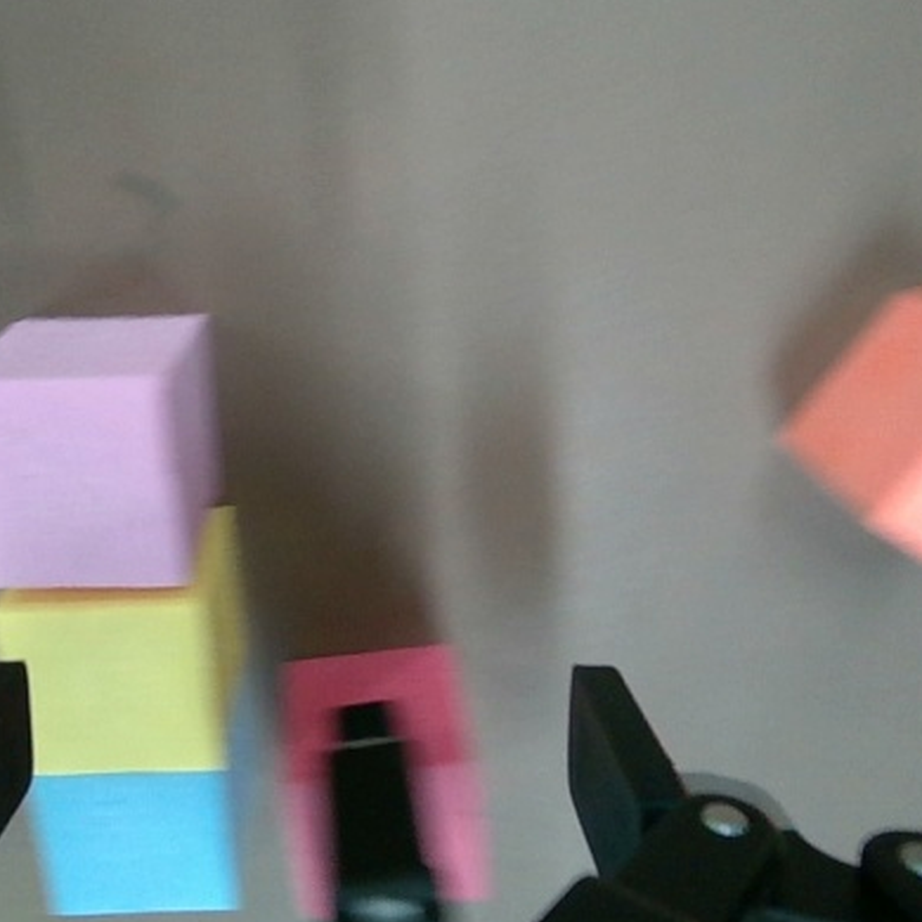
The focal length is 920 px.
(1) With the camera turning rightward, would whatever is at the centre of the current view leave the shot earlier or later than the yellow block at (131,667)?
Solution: later
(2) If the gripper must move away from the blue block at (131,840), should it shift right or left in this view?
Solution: right
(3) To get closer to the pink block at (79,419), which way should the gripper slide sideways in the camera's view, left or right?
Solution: left
